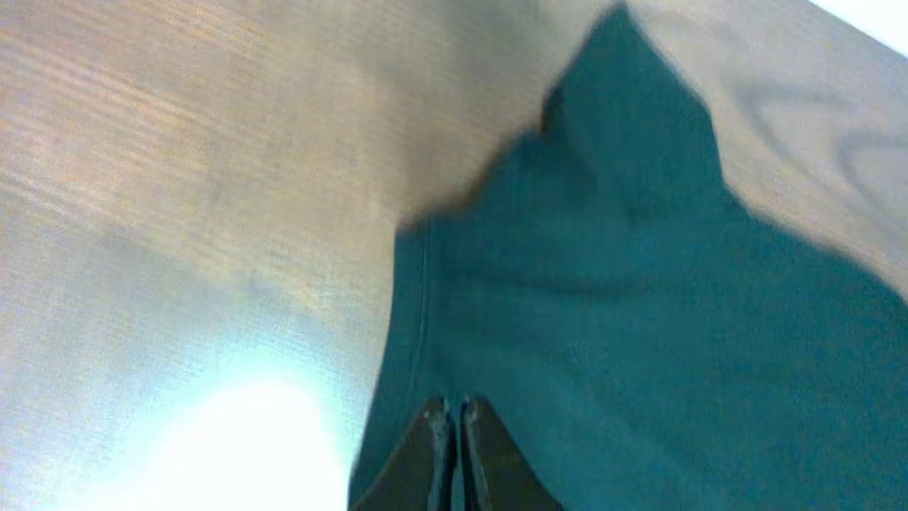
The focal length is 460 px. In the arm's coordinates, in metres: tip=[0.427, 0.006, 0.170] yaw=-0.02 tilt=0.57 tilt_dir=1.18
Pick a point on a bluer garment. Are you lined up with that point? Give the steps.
Bluer garment: pixel (678, 347)
Where the gripper would land: (386, 335)
Gap right in the image ≈ 0.197 m
Gap up in the image ≈ -0.010 m
Image right, in the arm's axes = (cos(yaw), sin(yaw)) = (cos(-0.02), sin(-0.02)) = (1.000, -0.020)
Image up, in the arm's axes = (-sin(yaw), cos(yaw)) = (0.020, 1.000)
Move = gap right * image right + gap up * image up = 0.197 * (1.000, -0.020) + (-0.010) * (0.020, 1.000) = (0.197, -0.014) m
Target = tip + move = (0.427, 0.006) + (0.197, -0.014) = (0.624, -0.008) m
Length of the move = sqrt(0.197^2 + (-0.014)^2) = 0.197 m
Lined up (within 0.02 m)? 0.197 >= 0.02, so no
